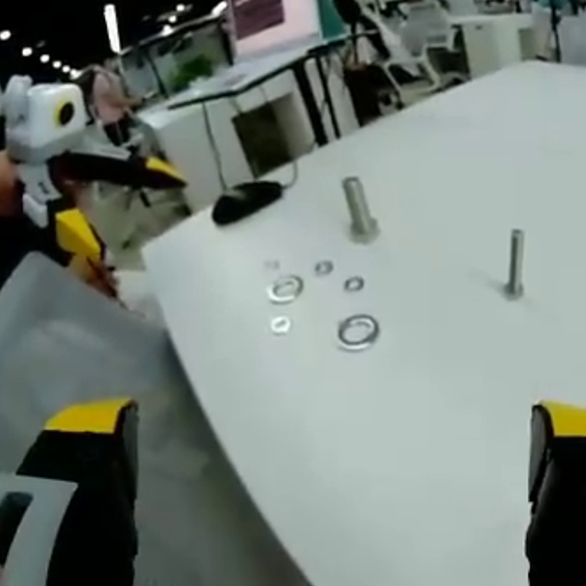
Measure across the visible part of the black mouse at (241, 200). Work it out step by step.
Real size ~ 10.8 cm
Endpoints: (212, 215), (278, 182)
Size in the image = sqrt((278 - 212)**2 + (215 - 182)**2) = 74 px
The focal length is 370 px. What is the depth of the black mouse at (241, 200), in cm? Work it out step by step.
Depth = focal length * real size / size in the image = 370 * 10.8 / 74 = 54.0 cm
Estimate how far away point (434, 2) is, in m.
2.69
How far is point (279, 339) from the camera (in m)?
0.31
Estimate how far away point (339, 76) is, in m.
2.22
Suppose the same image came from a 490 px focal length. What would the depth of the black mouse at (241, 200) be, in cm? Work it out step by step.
Depth = focal length * real size / size in the image = 490 * 10.8 / 74 = 71.5 cm
